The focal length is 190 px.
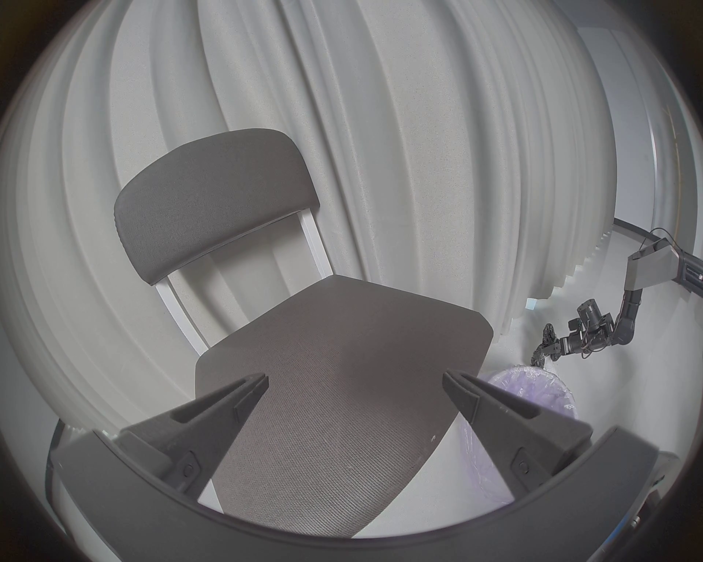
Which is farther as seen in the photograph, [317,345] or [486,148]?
[486,148]

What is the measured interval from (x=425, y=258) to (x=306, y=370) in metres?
0.374

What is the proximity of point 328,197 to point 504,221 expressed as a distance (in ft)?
1.399

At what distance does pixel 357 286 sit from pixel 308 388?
23.5 centimetres

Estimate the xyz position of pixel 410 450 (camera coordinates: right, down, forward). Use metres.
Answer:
(0.051, 0.141, 0.121)

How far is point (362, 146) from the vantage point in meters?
0.265

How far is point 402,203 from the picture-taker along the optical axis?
1.185 ft

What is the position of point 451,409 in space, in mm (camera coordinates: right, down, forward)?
(97, 122, 146)

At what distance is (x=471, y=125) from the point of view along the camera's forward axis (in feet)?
1.013

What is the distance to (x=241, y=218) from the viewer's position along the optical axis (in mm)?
320

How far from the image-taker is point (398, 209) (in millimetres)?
354

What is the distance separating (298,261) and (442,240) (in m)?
0.366

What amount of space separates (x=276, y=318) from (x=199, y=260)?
22.0 cm

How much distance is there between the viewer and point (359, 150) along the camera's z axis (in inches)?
10.47

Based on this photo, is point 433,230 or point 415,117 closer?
point 415,117

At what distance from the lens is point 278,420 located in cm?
16.7

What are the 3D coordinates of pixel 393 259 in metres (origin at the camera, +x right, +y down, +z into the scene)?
(0.089, -0.044, 0.376)

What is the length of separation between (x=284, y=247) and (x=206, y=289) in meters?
0.218

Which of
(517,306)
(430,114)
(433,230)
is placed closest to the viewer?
(430,114)

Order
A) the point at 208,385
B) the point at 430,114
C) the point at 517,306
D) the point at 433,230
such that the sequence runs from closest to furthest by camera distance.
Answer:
1. the point at 208,385
2. the point at 430,114
3. the point at 433,230
4. the point at 517,306

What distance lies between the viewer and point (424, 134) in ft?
1.004

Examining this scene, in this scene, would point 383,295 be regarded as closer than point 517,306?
Yes

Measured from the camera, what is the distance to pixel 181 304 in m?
0.298
